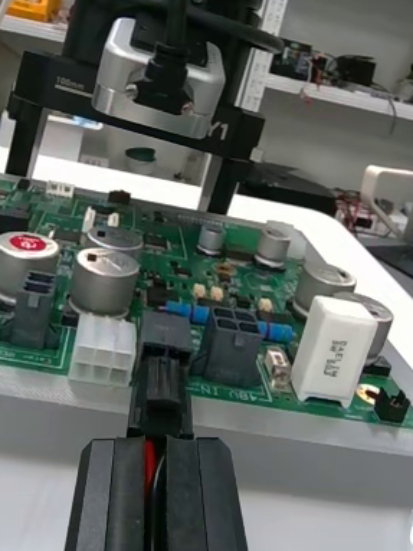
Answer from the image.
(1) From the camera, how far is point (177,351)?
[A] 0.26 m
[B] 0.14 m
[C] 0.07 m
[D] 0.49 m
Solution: B
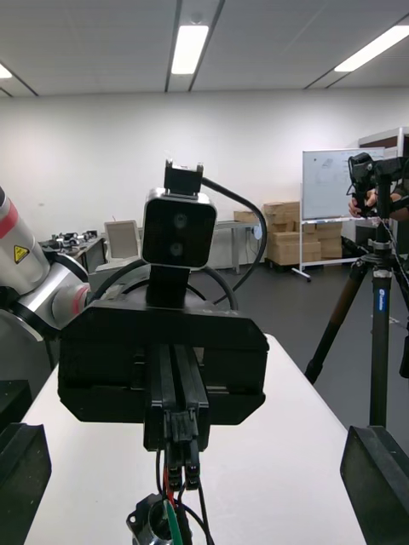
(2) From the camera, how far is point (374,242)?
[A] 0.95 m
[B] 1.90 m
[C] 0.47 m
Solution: A
